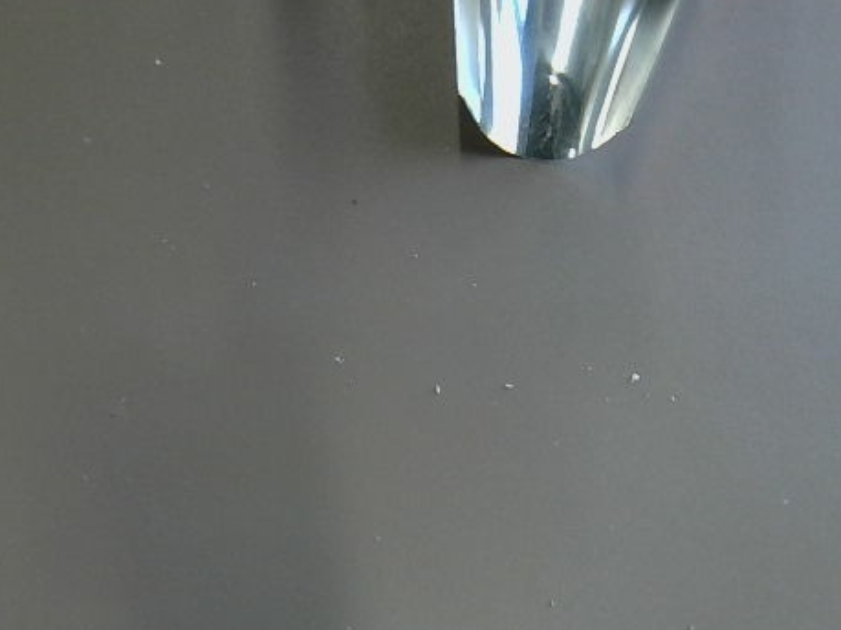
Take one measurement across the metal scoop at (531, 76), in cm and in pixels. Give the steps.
Actual size ≈ 7.2 cm
Opposite edges: (458, 76), (649, 76)
Size in the image = 649 − 458 = 191 px
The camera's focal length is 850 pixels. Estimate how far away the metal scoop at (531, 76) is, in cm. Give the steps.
Depth = focal length × actual size ÷ size in the image = 850 × 7.2 ÷ 191 = 32.0 cm
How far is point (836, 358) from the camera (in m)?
0.343
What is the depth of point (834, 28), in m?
0.338
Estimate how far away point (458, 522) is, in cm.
34.7
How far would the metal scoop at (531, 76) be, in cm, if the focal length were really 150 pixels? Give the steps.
Depth = focal length × actual size ÷ size in the image = 150 × 7.2 ÷ 191 = 5.7 cm
